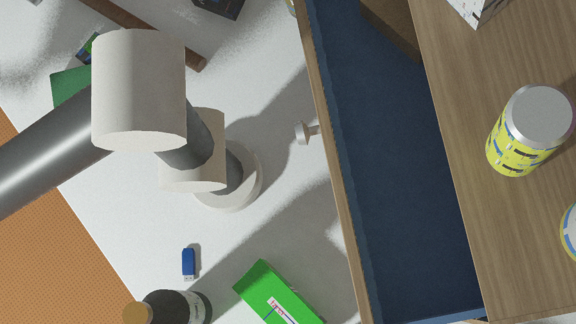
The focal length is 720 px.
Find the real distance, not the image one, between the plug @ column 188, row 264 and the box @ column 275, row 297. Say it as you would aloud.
One hundred forty-seven millimetres.

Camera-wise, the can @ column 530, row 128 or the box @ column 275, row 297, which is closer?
The can.

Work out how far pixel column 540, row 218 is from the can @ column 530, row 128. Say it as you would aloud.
One hundred forty-seven millimetres.

